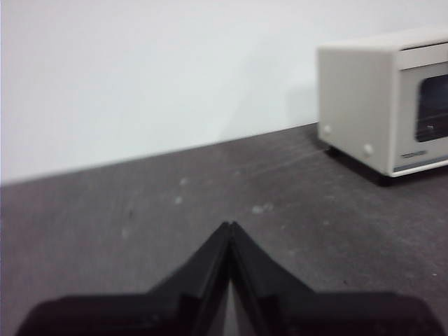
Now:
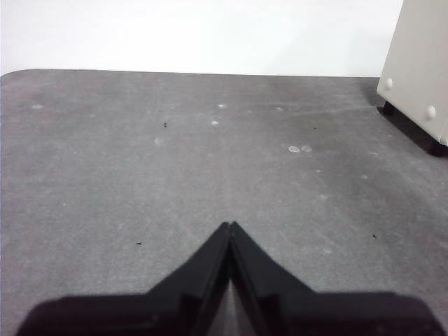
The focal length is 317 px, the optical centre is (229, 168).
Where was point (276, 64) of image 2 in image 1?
[227, 131]
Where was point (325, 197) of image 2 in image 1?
[294, 252]
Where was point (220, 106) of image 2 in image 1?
[181, 182]
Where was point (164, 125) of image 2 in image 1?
[130, 214]
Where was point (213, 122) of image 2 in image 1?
[177, 200]
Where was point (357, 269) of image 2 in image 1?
hidden
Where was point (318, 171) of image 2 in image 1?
[282, 227]
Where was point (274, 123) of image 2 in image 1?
[235, 188]
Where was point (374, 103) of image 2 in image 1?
[321, 147]
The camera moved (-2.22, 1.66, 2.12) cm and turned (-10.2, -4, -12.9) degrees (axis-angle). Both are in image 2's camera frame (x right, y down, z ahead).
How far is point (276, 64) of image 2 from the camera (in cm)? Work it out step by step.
In image 1: (227, 131)
Lens distortion: small
Without the rotation = (227, 131) rotated by (10.2, 4, 12.9) degrees = (265, 75)
Disparity in x = 265 - 276 = -11 px
Pixels from centre = 265 - 229 = 36 px
Depth = (focal length * move right - pixels from centre * move ahead) / disparity = (317 * (-2.22) - 36 * 2.12) / (-11) = (-703.74 - 76.32) / (-11) = -780.06 / (-11) = 70.9 cm
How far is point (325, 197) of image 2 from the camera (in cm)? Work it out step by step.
In image 1: (294, 252)
Lens distortion: small
Without the rotation = (294, 252) rotated by (10.2, 4, 12.9) degrees = (301, 209)
Disparity in x = 301 - 325 = -24 px
Pixels from centre = 301 - 229 = 72 px
Depth = (focal length * move right - pixels from centre * move ahead) / disparity = (317 * (-2.22) - 72 * 2.12) / (-24) = (-703.74 - 152.64) / (-24) = -856.38 / (-24) = 35.7 cm
